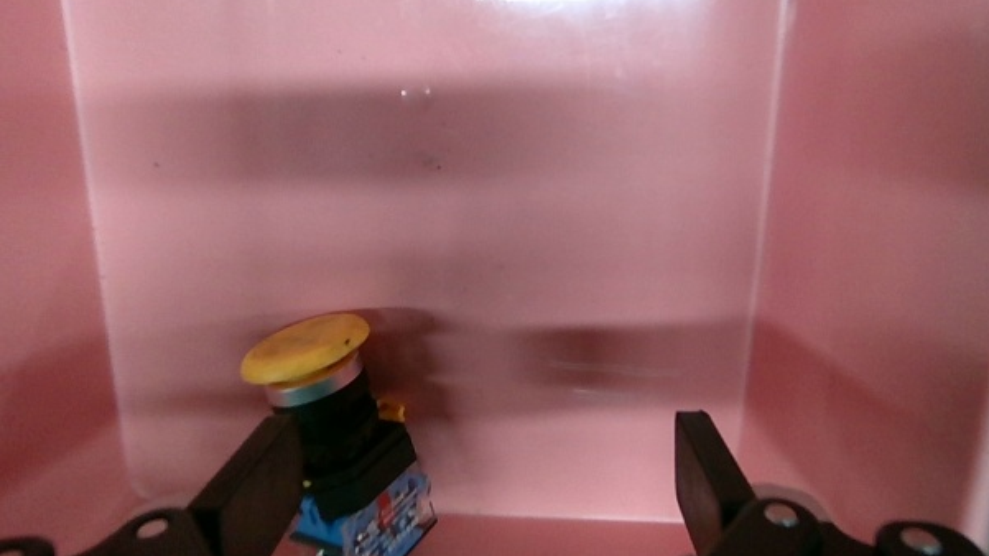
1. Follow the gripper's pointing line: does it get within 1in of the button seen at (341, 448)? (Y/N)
N
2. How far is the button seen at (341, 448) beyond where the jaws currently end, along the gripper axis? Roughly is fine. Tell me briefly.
1in ahead.
